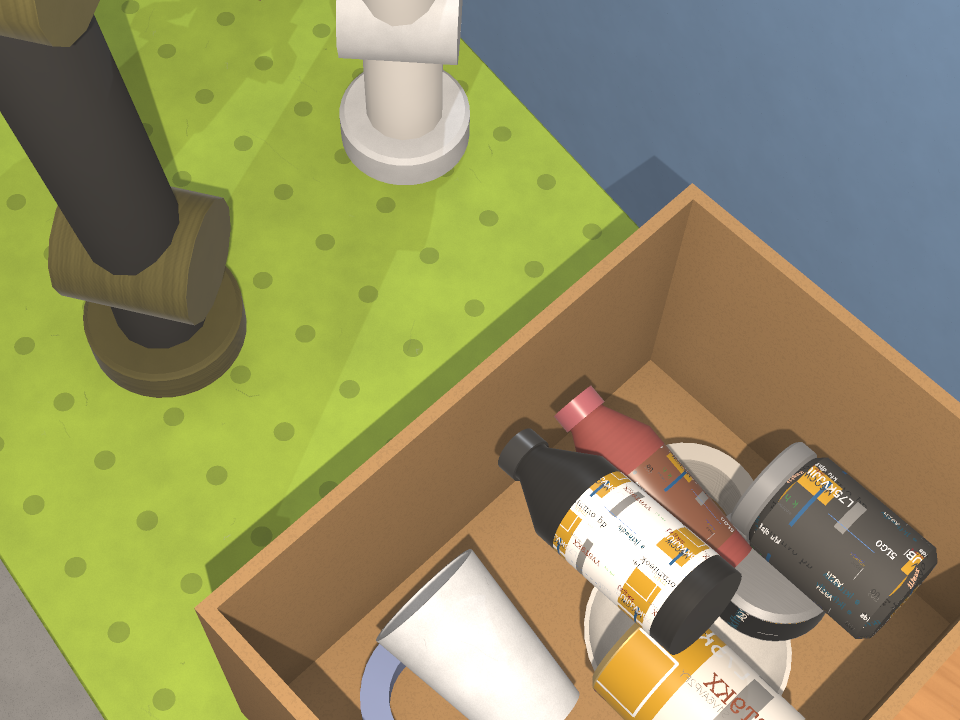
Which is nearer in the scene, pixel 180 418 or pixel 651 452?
pixel 651 452

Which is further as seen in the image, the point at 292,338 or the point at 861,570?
the point at 292,338

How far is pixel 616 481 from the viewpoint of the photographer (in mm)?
869

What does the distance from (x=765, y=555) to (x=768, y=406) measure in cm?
15.0

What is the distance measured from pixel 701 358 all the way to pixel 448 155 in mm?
269

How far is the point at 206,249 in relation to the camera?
1022 mm

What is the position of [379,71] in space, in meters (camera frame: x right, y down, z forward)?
(-0.074, -0.213, 1.121)

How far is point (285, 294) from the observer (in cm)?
116.3

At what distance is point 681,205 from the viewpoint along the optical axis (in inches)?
37.17

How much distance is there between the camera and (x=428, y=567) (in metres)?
1.060

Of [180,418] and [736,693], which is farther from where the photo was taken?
[180,418]

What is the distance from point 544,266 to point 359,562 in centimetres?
32.9

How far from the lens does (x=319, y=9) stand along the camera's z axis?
4.237ft

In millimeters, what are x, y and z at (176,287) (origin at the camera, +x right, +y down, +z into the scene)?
(-199, -48, 998)

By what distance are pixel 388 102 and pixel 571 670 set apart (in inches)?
17.43

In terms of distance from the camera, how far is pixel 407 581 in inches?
41.52

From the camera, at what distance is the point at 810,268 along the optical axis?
5.227 feet

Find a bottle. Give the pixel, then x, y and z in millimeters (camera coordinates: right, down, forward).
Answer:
(622, 540), at (79, 100, 846)
